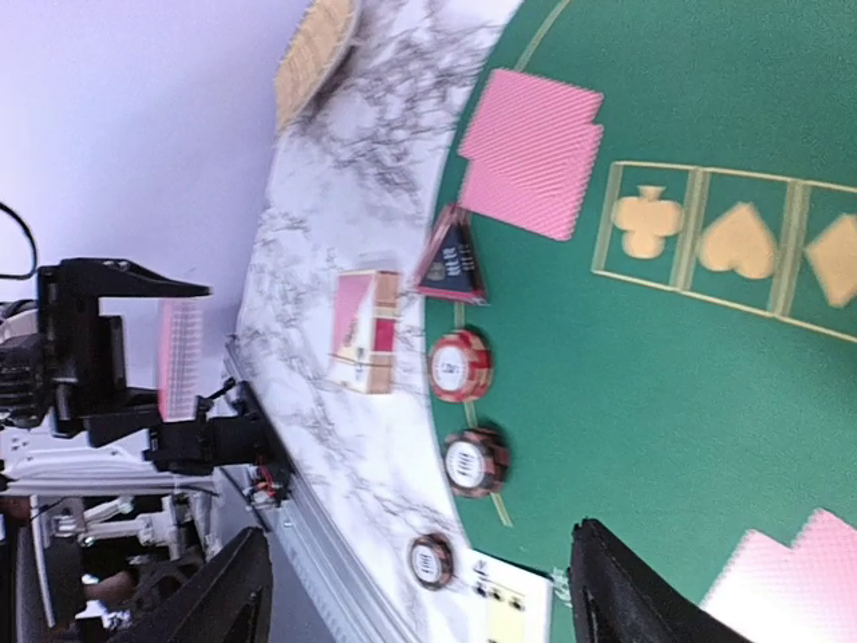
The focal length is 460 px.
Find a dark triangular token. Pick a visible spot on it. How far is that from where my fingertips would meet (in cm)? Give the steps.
Where the fingertips would meet: at (422, 552), depth ~ 9.4 cm
Dark triangular token: at (447, 273), depth ~ 28.5 cm
Forward = object depth - fingertip depth = 28.5 - 9.4 = 19.1 cm
Right of the fingertips ~ 1.8 cm
Down from the fingertips ~ -7.9 cm
Distance = sqrt(forward**2 + right**2 + down**2) = sqrt(19.1**2 + 1.8**2 + (-7.9)**2) = 20.7 cm
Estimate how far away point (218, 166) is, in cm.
59.4
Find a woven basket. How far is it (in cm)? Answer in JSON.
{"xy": [319, 46], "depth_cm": 46.0}
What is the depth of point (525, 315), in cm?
24.2
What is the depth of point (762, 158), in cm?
14.3
